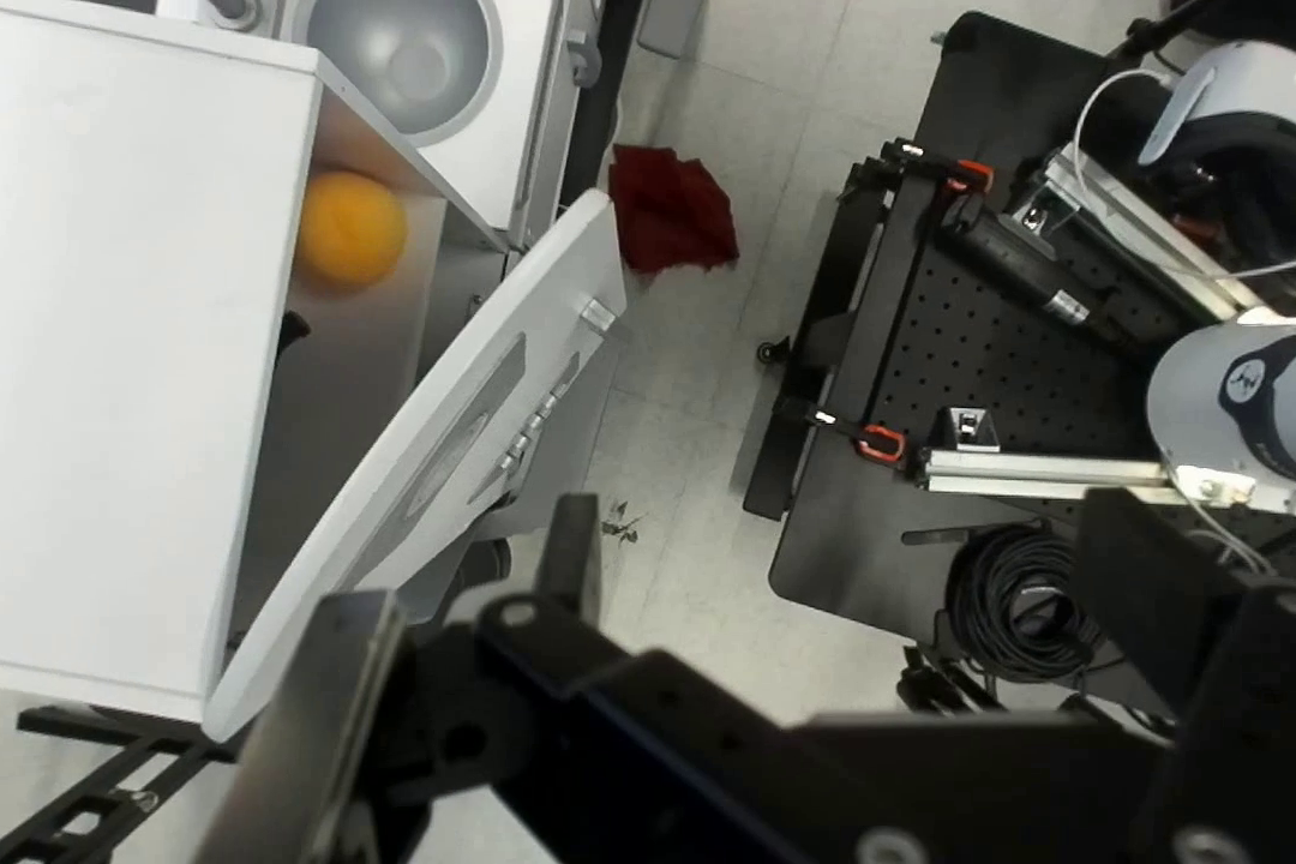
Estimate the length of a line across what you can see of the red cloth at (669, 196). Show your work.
Real span ~ 20.7 cm
Edges: (660, 148), (682, 264)
Span in the image = sqrt((682 - 660)**2 + (264 - 148)**2) = 118 px
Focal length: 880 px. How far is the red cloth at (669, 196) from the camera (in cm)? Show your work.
Distance = focal length * real span / span in the image = 880 * 20.7 / 118 = 154.4 cm
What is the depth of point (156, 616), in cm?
33.0
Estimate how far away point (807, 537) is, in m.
0.868
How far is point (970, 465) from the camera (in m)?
0.817
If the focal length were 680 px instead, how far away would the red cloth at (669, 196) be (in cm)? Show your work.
Distance = focal length * real span / span in the image = 680 * 20.7 / 118 = 119.3 cm
